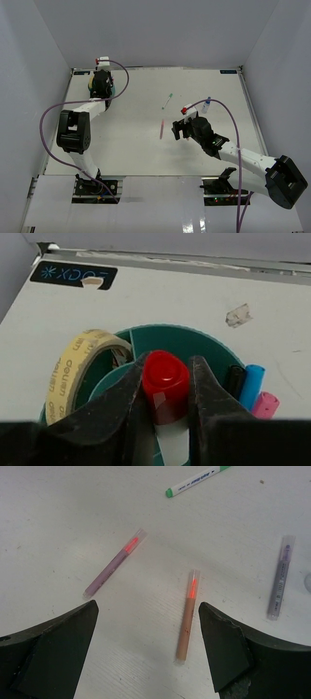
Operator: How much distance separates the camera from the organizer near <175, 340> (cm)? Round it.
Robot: 28
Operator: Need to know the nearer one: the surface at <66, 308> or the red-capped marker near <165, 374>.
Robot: red-capped marker near <165, 374>
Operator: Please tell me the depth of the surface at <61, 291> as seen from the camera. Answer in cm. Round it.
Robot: 44
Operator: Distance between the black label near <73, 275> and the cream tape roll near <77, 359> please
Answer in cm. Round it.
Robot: 25
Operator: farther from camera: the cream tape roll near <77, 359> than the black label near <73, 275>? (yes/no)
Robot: no
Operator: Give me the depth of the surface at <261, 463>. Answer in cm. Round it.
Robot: 3
